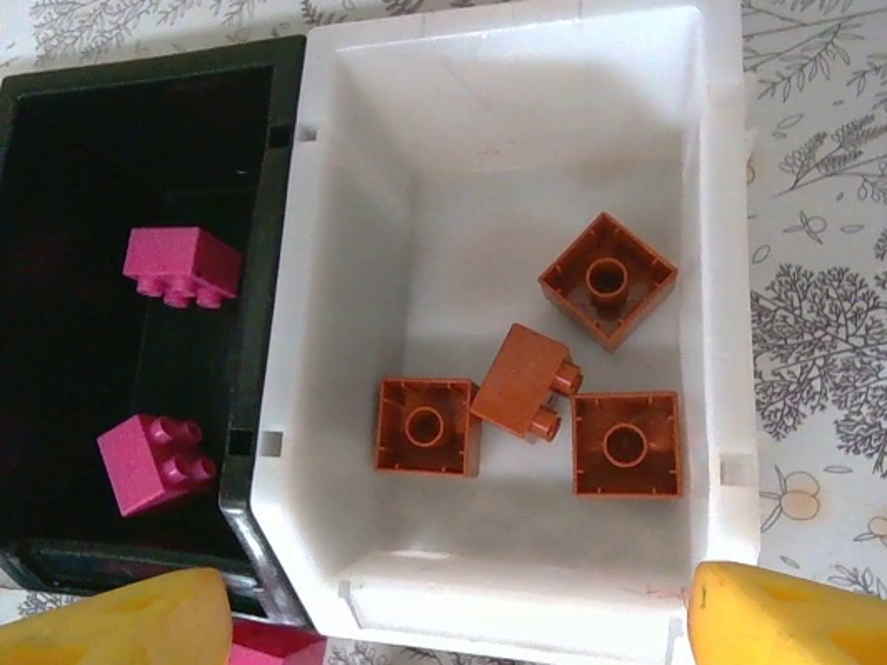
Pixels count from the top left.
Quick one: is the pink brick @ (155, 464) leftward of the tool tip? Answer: yep
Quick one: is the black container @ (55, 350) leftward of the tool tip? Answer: yep
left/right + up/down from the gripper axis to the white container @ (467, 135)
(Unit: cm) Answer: right 0.6 cm / up 4.3 cm
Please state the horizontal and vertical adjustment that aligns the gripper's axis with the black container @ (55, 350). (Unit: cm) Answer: left 14.6 cm / down 2.9 cm
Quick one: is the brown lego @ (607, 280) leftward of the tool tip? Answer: nope
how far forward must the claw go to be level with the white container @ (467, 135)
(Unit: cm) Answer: 17.1 cm
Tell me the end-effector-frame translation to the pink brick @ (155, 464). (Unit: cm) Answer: left 10.6 cm / down 6.3 cm / forward 12.4 cm
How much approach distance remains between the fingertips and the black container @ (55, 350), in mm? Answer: 148 mm
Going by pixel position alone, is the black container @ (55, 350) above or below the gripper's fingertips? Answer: above
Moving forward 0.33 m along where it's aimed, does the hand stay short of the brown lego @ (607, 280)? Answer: nope
